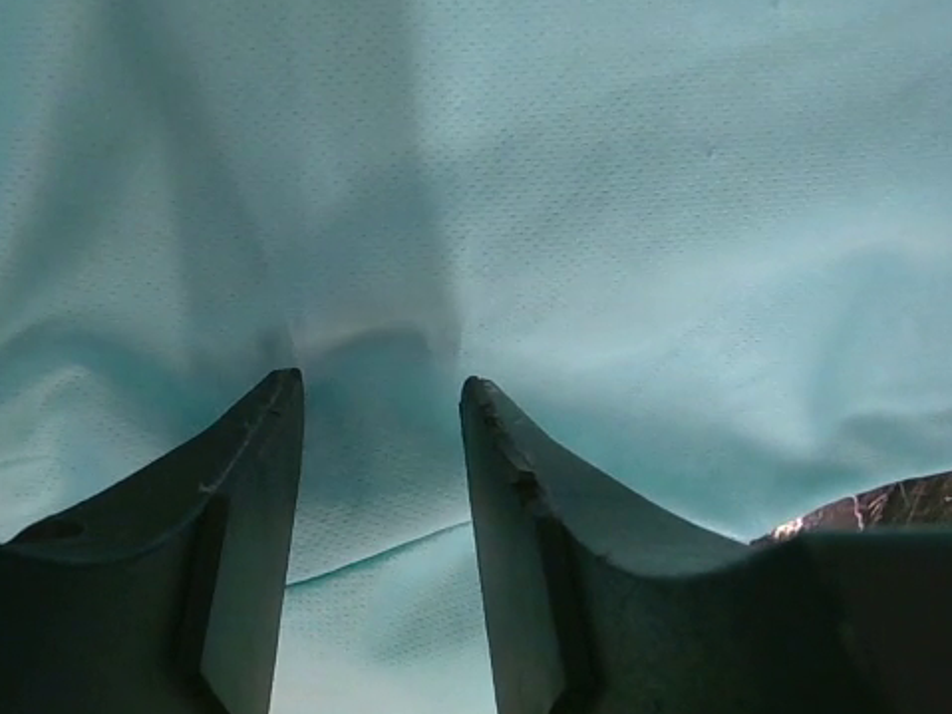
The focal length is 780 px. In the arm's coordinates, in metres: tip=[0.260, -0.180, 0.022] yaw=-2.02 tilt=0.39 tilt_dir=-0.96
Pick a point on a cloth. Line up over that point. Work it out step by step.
Cloth: pixel (617, 112)
Where the gripper would land: (371, 357)
Error right in the image ≈ 0.045 m
Error up in the image ≈ 0.049 m
Image right, in the arm's axes = (cos(yaw), sin(yaw)) = (cos(-2.02), sin(-2.02)) = (-0.434, -0.901)
Image up, in the arm's axes = (-sin(yaw), cos(yaw)) = (0.901, -0.434)
Move = error right × image right + error up × image up = 0.045 × (-0.434, -0.901) + 0.049 × (0.901, -0.434) = (0.025, -0.062) m
Target = tip + move = (0.260, -0.180) + (0.025, -0.062) = (0.285, -0.242) m
Distance to move = √(0.025² + (-0.062)²) = 0.067 m
Lined up to begin with (within 0.02 m)? 0.067 ≥ 0.02, so no
